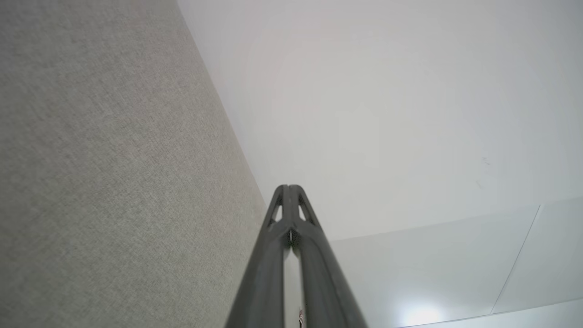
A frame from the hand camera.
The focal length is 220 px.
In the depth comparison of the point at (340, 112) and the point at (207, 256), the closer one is the point at (207, 256).
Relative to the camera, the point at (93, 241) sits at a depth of 5 in.
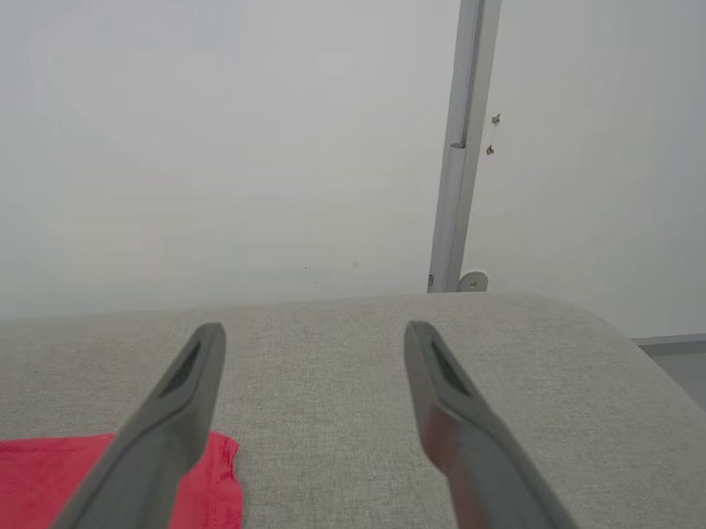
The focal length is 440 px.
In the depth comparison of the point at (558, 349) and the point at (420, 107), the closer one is the point at (558, 349).
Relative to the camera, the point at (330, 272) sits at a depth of 23 in.
